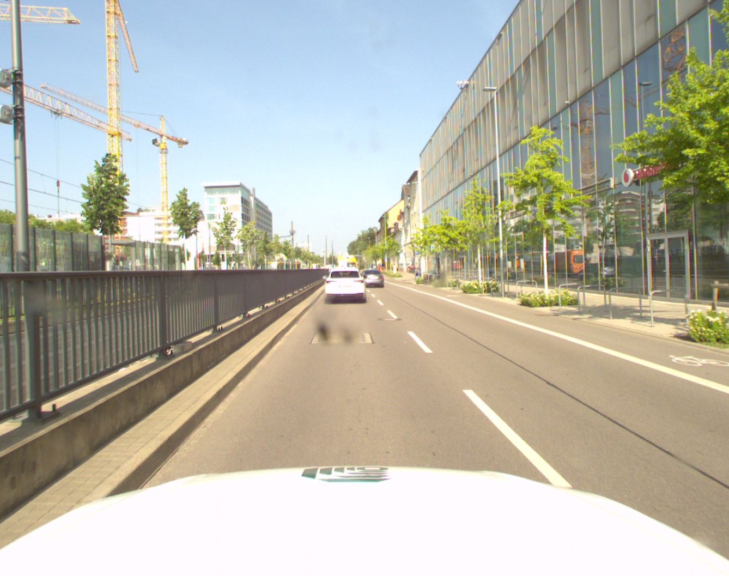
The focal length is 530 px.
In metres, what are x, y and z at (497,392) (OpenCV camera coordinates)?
(1.59, 1.24, 6.54)

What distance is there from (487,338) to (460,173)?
41.8m

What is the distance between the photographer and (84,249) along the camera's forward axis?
20.6 metres

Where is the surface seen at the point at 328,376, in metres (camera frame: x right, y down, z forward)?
(-0.52, 1.21, 7.41)

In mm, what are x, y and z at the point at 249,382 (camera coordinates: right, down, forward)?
(-1539, 1234, 6972)

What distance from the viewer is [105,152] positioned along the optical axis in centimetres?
1984

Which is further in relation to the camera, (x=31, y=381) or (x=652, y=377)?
(x=652, y=377)

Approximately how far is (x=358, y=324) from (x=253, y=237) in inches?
1486

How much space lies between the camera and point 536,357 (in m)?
8.91

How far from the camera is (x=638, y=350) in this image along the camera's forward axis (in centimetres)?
970

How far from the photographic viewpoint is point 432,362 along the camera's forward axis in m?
8.45

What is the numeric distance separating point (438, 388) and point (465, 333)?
5691 mm

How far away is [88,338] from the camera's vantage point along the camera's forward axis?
4.29 meters

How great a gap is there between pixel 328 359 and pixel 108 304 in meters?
4.69

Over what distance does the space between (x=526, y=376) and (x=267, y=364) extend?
3895mm

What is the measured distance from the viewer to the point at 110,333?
472 centimetres

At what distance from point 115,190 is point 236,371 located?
15551mm

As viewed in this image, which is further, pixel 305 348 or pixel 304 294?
pixel 304 294

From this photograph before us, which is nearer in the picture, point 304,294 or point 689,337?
point 689,337

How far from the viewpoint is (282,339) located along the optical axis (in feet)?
36.8

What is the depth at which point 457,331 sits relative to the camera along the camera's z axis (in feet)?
41.4

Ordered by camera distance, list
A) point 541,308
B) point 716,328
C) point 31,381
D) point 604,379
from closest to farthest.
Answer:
point 31,381
point 604,379
point 716,328
point 541,308

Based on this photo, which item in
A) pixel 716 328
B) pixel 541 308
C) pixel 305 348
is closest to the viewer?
pixel 305 348
